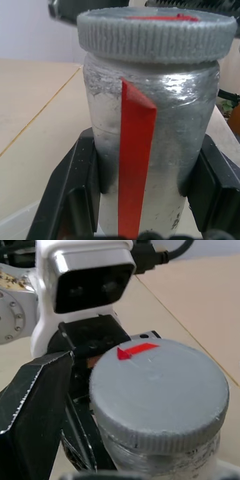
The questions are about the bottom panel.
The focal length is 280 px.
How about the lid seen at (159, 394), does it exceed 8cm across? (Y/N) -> N
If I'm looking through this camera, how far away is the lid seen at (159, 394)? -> about 8.8cm
